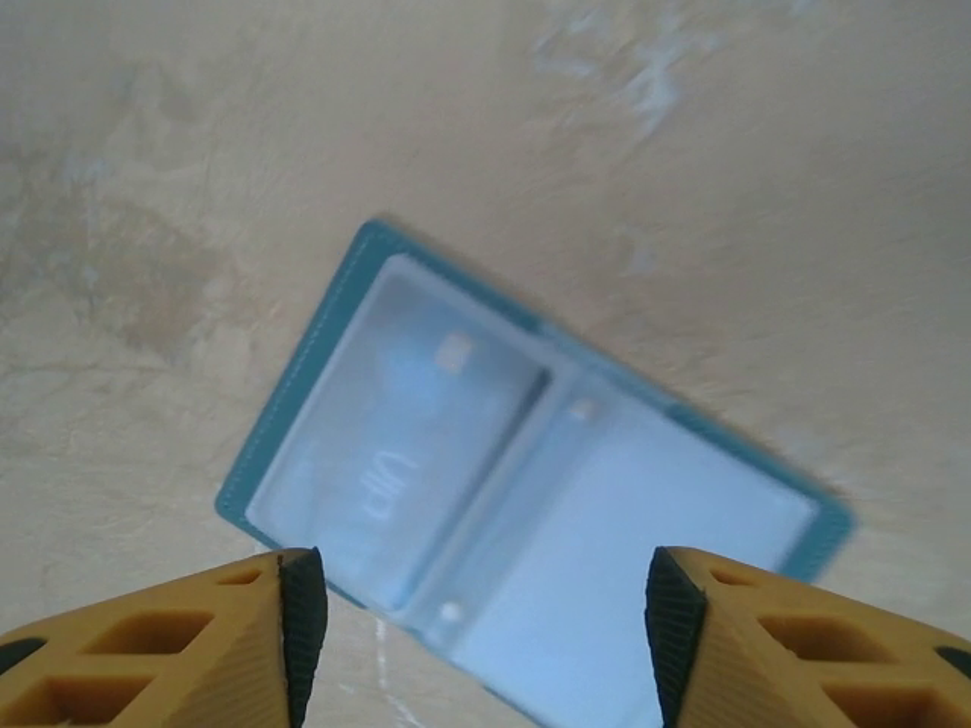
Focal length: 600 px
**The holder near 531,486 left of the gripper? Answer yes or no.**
No

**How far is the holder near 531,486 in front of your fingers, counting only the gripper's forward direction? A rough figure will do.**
7 centimeters

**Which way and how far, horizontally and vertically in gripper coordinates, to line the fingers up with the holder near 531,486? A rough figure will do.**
Right: 1 centimeter, down: 4 centimeters

